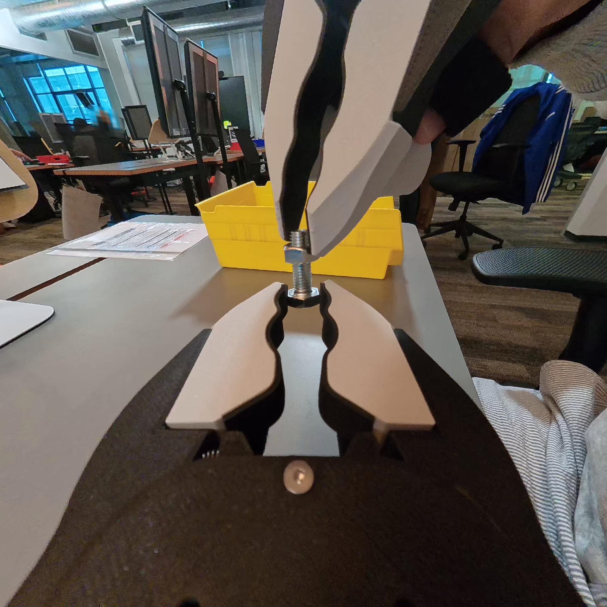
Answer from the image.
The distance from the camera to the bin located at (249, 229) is 36.8 cm.
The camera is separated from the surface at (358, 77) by 8.2 cm.
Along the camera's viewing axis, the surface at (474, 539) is 4.2 cm out.
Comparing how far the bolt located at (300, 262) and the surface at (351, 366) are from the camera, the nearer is the surface at (351, 366).
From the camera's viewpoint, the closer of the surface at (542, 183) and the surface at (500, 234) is the surface at (542, 183).
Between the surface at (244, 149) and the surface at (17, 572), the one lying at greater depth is the surface at (244, 149).
